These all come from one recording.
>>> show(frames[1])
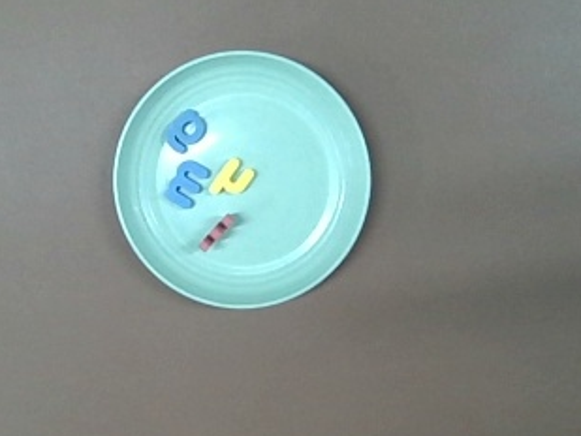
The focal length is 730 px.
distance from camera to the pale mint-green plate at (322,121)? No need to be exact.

58 cm.

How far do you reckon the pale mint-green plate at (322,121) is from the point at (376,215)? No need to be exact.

9 cm.

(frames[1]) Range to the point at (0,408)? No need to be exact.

61 cm.

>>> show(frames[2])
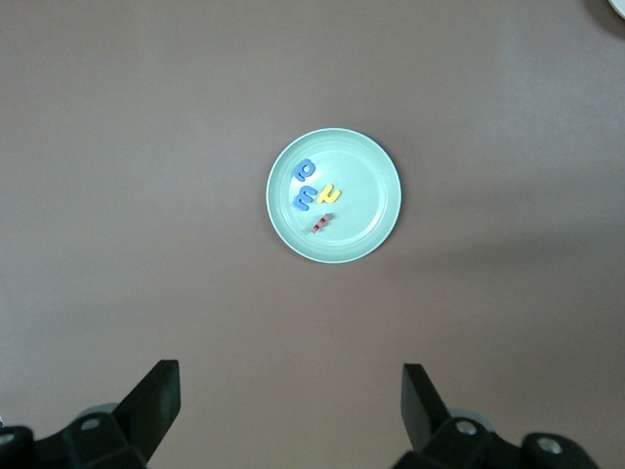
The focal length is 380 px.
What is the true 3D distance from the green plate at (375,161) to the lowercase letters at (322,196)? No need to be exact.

9 cm.

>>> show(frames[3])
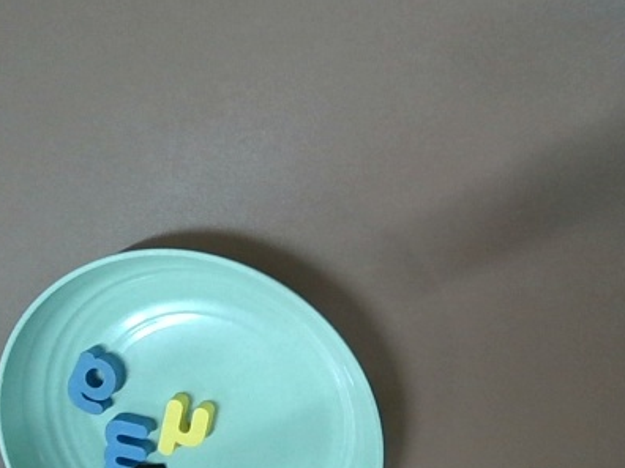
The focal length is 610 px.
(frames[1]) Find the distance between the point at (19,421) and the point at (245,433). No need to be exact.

20 cm.

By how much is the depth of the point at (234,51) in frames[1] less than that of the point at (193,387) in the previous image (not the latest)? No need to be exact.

11 cm.

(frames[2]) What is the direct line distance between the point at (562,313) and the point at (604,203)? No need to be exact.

17 cm.

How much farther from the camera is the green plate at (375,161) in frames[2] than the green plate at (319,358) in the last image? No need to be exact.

25 cm.

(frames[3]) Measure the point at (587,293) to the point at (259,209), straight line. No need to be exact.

16 cm.

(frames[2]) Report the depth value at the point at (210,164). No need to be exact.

60 cm.

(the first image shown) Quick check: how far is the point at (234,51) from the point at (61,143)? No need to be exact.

16 cm.

